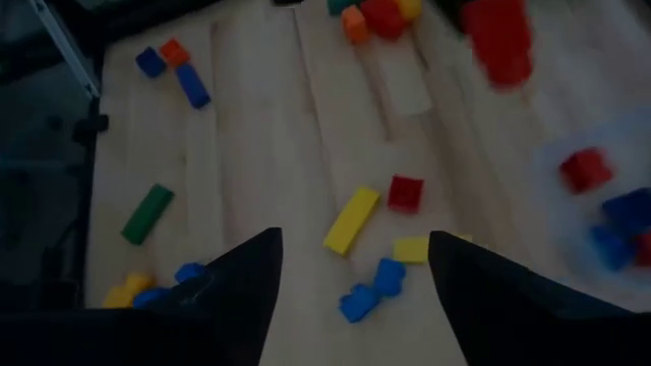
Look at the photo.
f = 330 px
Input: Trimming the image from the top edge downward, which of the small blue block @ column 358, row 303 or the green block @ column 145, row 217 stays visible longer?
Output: the small blue block
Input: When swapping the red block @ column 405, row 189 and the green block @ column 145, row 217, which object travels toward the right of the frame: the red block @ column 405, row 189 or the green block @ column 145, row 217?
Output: the green block
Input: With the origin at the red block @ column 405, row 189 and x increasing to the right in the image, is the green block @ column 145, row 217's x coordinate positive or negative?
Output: negative
